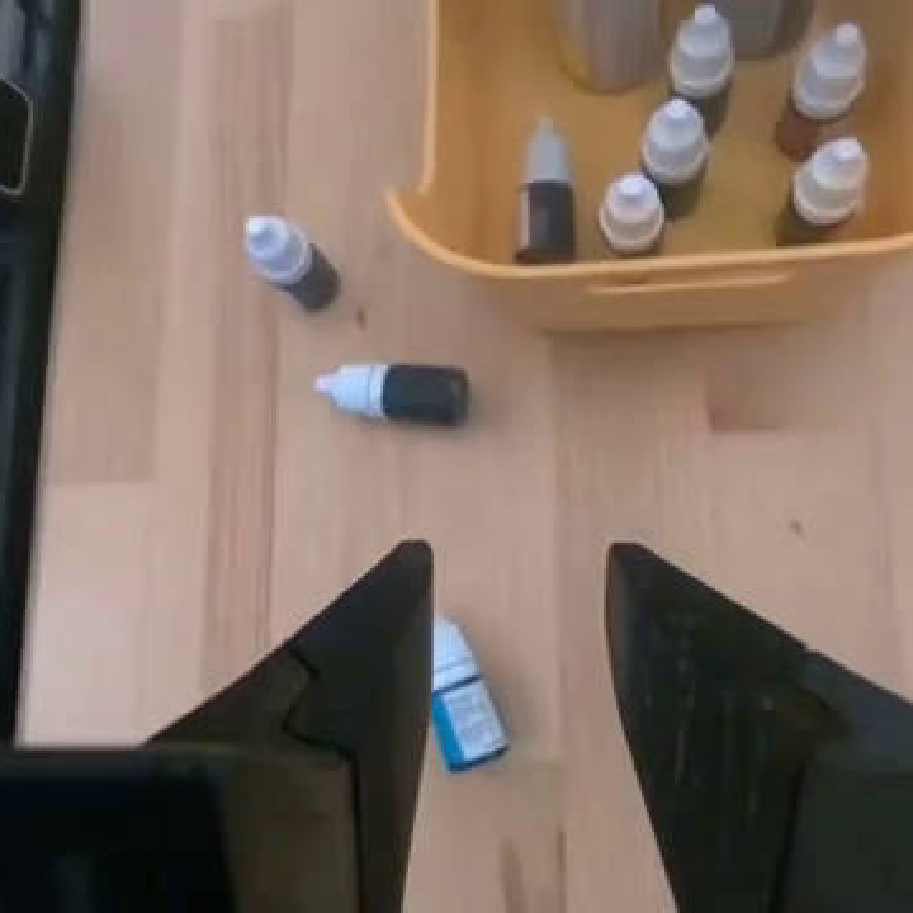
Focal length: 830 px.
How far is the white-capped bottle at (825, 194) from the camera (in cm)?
22.0
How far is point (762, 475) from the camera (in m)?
0.24
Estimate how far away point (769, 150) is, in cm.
25.8
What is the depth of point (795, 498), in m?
0.24
